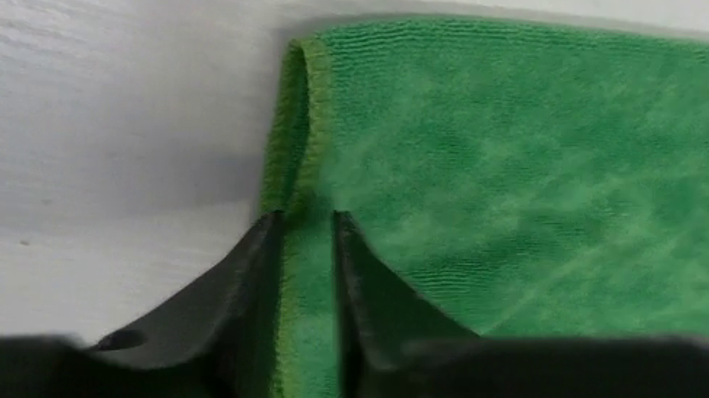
Relative to where the hand is now, is the cloth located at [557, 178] left or right?
right
